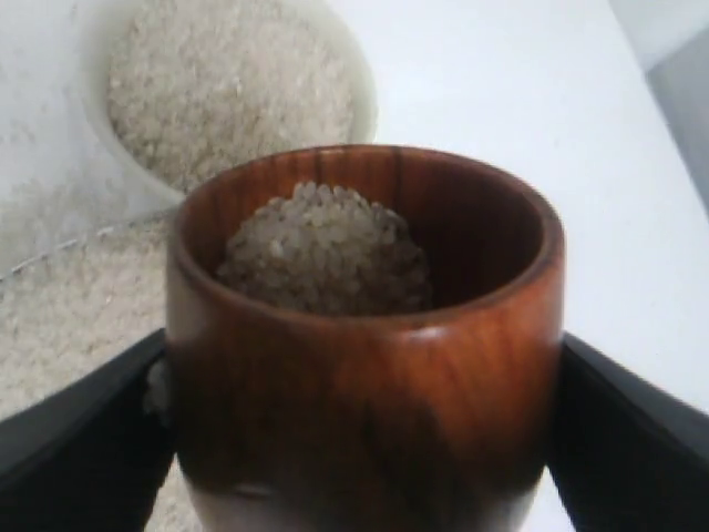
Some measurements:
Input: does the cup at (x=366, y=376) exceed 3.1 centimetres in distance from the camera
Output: Yes.
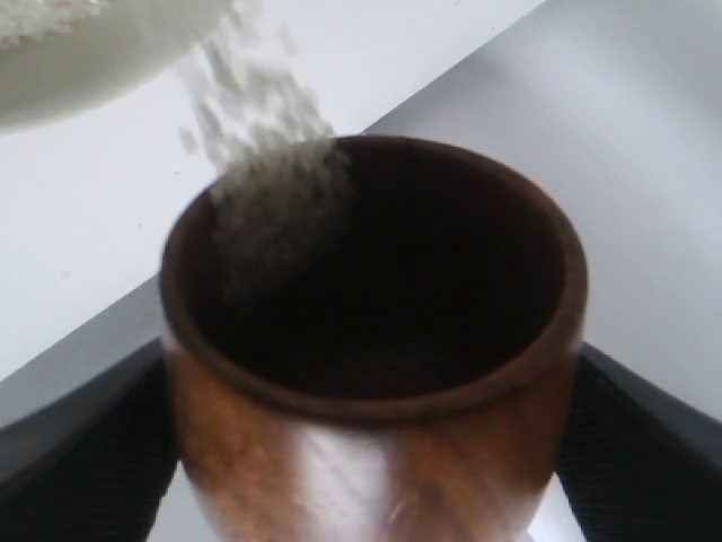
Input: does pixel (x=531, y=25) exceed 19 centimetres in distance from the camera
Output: Yes.
